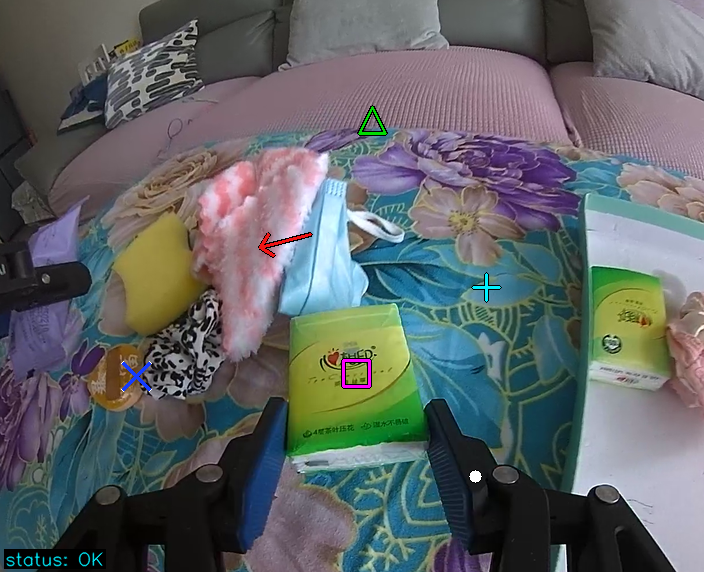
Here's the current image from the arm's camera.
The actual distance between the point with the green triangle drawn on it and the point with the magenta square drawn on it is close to 38.3 centimeters.
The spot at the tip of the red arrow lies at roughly 17.6 centimeters from the camera.
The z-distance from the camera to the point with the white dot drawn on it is 7.2 centimeters.
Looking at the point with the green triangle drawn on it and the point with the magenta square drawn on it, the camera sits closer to the point with the magenta square drawn on it.
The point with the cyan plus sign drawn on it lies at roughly 20.4 centimeters from the camera.
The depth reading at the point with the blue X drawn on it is 20.5 centimeters.
